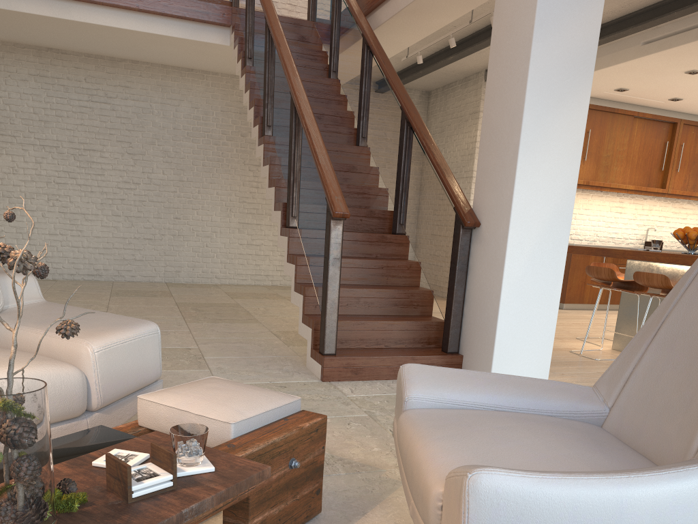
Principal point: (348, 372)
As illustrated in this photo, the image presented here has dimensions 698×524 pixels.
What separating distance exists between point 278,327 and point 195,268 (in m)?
3.59

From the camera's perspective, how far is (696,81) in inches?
268

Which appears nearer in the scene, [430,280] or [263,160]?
[430,280]

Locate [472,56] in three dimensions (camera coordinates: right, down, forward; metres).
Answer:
(1.50, -3.84, 7.22)

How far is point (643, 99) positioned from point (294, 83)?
5674mm

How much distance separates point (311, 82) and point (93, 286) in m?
3.73

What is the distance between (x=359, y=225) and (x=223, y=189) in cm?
430

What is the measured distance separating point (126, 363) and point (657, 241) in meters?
4.60

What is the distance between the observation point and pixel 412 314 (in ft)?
14.5

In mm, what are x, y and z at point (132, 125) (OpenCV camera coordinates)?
(-2875, -3288, 7895)

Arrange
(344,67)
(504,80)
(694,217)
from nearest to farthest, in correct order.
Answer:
(504,80), (344,67), (694,217)

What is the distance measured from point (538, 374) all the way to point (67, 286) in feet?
19.7

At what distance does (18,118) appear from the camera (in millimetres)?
7449

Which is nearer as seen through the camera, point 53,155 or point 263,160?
point 263,160

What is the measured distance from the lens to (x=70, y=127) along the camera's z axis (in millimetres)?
7667

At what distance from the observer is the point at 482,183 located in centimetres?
380

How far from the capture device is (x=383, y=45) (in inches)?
251

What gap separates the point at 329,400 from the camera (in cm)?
337

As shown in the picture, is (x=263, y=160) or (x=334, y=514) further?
(x=263, y=160)

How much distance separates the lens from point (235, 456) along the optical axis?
1.51m

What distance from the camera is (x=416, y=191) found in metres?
4.54

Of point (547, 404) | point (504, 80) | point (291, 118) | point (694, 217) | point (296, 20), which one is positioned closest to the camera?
point (547, 404)

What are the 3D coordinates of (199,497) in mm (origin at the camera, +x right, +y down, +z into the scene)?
(-322, 267, 1278)
